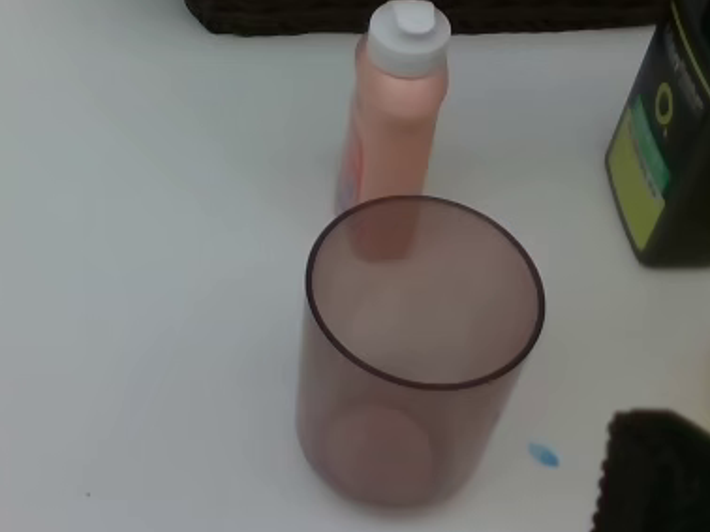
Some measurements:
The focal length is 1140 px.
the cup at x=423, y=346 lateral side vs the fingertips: right
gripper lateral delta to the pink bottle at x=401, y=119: 6.9 centimeters to the right
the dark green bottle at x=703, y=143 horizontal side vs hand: right
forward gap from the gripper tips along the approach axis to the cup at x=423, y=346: 22.4 centimeters
